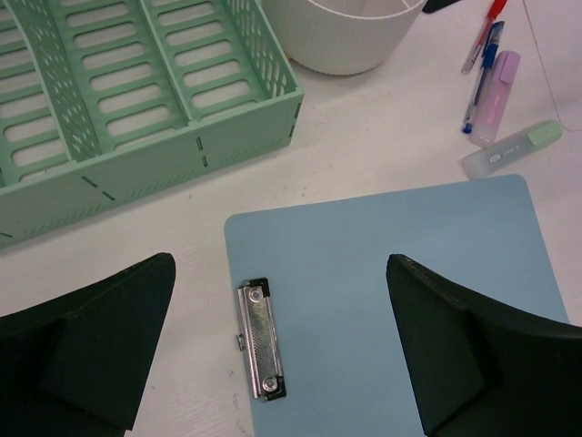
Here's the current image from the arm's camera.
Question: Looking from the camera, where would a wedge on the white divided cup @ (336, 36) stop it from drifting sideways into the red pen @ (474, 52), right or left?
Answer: right

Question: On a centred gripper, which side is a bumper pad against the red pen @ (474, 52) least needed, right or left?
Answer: left

